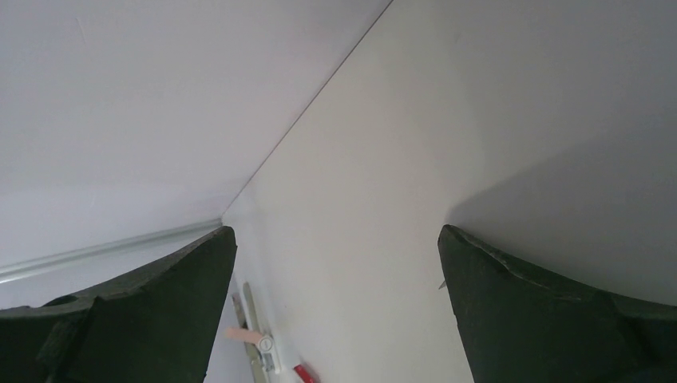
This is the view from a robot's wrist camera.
Estimate the real-world distance between the spot at column 515, row 49 and the stapler at pixel column 258, row 345. In cm, please. Digits only.

56.8

How much distance separates the camera from the stapler at pixel column 258, row 345 (cm)? Digits only.

55.6

How far away does the spot at column 190, row 331 sit from the point where this was shot (cm)? Digits only.

10.2

distance from camera to the spot at column 390, row 89 (cm)? Digits only.

17.3

